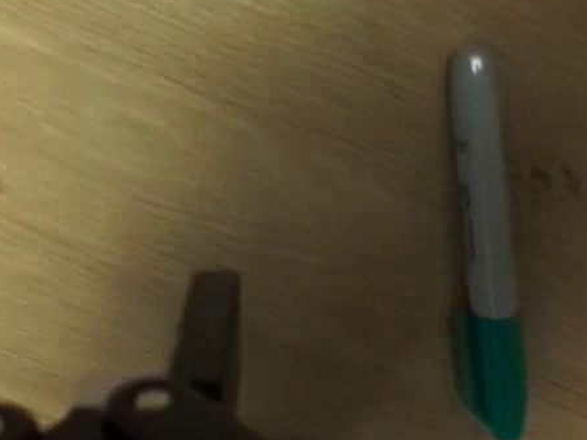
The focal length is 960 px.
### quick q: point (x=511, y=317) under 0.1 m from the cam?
Nope.

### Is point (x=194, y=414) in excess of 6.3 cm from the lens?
Yep.

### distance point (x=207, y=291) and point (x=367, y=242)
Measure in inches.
6.9 in.

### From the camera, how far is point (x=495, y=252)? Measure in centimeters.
30.5 cm.

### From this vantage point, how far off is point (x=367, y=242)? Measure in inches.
12.8 in.

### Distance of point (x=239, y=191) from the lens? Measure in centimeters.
32.0 cm.

